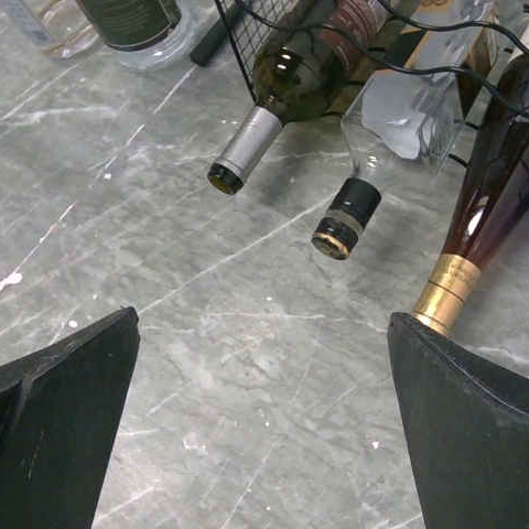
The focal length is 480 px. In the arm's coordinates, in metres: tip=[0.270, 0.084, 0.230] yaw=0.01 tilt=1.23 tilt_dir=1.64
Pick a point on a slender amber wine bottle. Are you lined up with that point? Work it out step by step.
Slender amber wine bottle: at (521, 153)
Where the gripper would land if lowered vertically: (325, 390)
Gap right in the picture ≈ 0.147 m
Gap up in the picture ≈ 0.150 m
Picture right, in the arm's axes = (cos(yaw), sin(yaw)) = (cos(0.01), sin(0.01)) = (1.000, 0.010)
Picture up, in the arm's axes = (-sin(yaw), cos(yaw)) = (-0.010, 1.000)
Move = gap right · picture right + gap up · picture up = 0.147 · (1.000, 0.010) + 0.150 · (-0.010, 1.000) = (0.145, 0.151) m
Goal = tip + move = (0.270, 0.084) + (0.145, 0.151) = (0.415, 0.235) m
Length of the move = √(0.145² + 0.151²) = 0.209 m
Lined up (within 0.02 m)? 0.209 ≥ 0.02, so no
